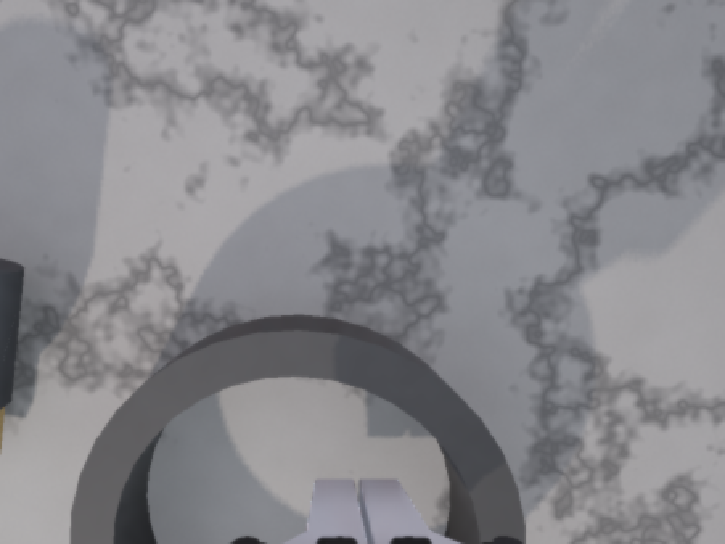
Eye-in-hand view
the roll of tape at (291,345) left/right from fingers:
0.014 m to the left
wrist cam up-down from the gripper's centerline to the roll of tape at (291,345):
0.038 m up
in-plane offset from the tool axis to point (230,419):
0.030 m to the left, then 0.016 m up
